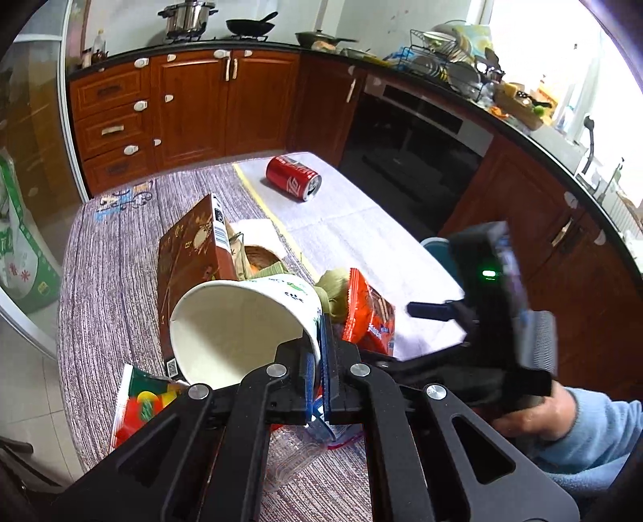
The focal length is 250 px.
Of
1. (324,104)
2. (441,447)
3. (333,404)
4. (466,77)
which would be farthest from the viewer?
(324,104)

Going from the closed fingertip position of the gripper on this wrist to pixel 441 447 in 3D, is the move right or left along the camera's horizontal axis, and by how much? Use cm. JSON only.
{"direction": "right", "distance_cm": 3.3}

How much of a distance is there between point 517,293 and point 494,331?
0.028 metres

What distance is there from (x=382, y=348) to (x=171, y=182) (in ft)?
1.460

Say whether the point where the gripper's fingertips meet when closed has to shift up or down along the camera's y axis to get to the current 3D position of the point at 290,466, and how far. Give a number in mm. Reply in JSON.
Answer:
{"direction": "down", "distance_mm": 155}

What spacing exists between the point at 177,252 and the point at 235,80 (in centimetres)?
120.3

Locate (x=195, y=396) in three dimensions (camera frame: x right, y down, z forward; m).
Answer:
(-0.036, 0.041, 0.061)

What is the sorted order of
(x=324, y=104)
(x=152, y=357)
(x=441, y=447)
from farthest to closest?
(x=324, y=104), (x=152, y=357), (x=441, y=447)

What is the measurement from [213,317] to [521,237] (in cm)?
84.6

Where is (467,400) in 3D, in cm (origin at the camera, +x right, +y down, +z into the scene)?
(9.3, 8.4, 11.0)

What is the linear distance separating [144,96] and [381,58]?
52.11 inches

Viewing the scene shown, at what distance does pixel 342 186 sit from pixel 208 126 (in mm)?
1028

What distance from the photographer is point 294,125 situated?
134.7 cm

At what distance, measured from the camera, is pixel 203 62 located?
0.805 meters

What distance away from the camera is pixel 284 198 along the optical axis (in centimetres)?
43.4

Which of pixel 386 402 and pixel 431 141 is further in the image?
pixel 431 141

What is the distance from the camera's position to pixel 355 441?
19.5cm

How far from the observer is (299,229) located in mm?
384

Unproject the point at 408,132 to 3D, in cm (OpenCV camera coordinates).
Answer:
(35.8, -48.9, 79.6)

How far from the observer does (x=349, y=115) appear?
99.1cm

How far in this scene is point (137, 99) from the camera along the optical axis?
2.424 feet

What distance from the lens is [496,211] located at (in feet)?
2.050

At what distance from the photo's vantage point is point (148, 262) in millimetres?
282

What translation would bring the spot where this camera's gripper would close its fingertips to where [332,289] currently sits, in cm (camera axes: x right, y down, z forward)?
(1.9, -0.7, 11.4)

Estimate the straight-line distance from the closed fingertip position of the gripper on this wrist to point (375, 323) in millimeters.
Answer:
108

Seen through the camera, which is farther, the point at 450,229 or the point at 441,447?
the point at 450,229
